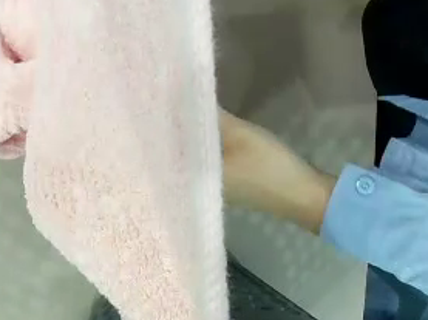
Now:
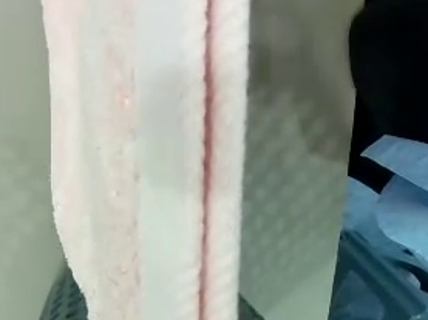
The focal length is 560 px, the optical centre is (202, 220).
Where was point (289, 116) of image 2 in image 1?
[314, 118]
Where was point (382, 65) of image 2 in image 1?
[402, 61]
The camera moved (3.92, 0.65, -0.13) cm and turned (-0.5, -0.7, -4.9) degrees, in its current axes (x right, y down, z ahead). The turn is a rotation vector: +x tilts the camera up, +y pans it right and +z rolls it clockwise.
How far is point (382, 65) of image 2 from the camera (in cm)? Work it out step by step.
Same point in image 1: (402, 61)
Lens distortion: too large to triangulate
Depth ≈ 48.9 cm
